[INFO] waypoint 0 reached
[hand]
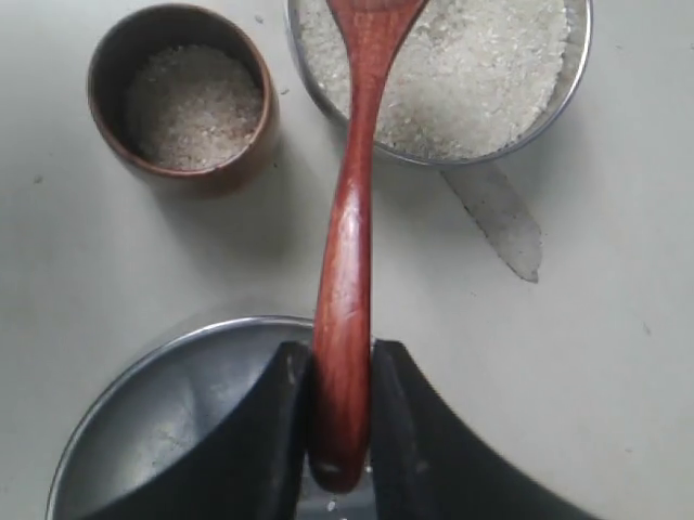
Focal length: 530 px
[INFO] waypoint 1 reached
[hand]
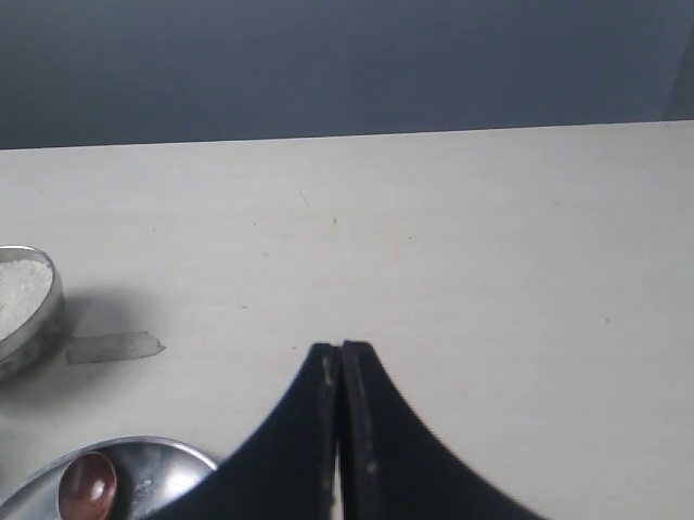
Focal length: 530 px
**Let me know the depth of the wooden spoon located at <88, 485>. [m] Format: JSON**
{"answer_m": 0.369}

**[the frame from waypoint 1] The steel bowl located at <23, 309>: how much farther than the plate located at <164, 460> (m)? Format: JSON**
{"answer_m": 0.058}

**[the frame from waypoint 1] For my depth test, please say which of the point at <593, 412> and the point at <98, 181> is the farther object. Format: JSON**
{"answer": "point at <98, 181>"}

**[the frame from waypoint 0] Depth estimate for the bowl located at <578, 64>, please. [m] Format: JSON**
{"answer_m": 0.242}

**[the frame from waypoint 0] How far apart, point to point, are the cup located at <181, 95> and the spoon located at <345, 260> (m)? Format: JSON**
{"answer_m": 0.153}

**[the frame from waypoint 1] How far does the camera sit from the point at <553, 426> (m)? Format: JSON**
{"answer_m": 0.381}

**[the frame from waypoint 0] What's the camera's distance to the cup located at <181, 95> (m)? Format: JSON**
{"answer_m": 0.233}

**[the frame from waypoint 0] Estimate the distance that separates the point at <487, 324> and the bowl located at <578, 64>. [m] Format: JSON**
{"answer_m": 0.142}

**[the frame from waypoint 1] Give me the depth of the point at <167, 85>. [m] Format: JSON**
{"answer_m": 1.010}

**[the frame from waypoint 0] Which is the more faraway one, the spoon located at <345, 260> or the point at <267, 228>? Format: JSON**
{"answer": "point at <267, 228>"}

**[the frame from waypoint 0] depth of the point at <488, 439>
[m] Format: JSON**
{"answer_m": 0.300}

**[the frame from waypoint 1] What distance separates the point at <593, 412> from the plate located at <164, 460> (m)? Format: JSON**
{"answer_m": 0.307}

